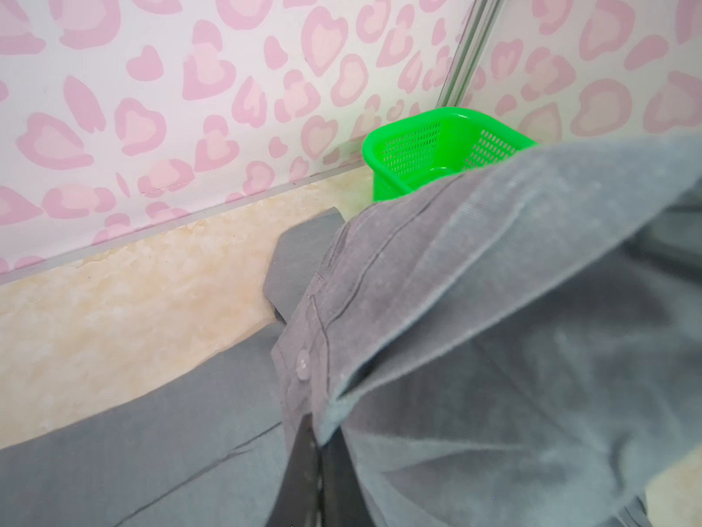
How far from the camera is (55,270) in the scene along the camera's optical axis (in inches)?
13.14

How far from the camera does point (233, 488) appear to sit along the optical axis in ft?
0.82

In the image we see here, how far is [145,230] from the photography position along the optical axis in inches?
15.50

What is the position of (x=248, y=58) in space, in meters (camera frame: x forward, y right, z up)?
(0.359, -0.130, 0.242)

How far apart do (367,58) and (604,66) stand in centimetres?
32.7

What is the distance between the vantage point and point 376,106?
537 millimetres

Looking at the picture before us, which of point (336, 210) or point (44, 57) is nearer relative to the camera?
point (44, 57)

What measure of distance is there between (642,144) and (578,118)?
545 mm

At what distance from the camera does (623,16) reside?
422 mm

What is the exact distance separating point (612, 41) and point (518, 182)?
540 millimetres

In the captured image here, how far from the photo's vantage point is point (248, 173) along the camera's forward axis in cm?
46.6

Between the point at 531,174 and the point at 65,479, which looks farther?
the point at 65,479

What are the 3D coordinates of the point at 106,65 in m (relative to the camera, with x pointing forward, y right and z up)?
(0.279, -0.255, 0.194)

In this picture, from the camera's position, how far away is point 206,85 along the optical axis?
34.8 centimetres

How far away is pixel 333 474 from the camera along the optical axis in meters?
0.07

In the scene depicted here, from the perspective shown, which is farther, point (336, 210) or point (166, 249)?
point (336, 210)

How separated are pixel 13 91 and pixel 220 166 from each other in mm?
220
